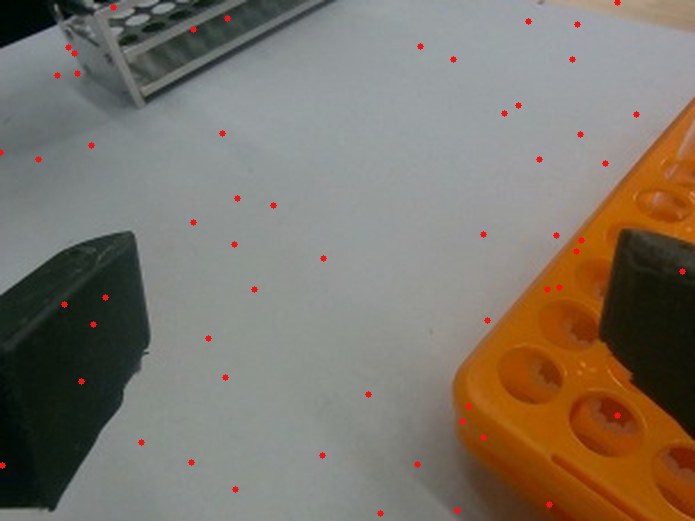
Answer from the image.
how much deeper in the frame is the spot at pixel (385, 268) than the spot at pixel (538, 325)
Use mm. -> 86 mm
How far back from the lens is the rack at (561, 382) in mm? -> 146 mm
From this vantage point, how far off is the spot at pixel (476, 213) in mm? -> 261 mm
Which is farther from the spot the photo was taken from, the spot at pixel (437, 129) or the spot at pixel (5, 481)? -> the spot at pixel (437, 129)
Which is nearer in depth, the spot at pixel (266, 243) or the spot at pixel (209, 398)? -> the spot at pixel (209, 398)
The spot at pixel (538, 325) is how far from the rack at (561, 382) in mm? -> 20 mm
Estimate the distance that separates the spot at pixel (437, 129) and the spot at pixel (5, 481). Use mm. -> 292 mm
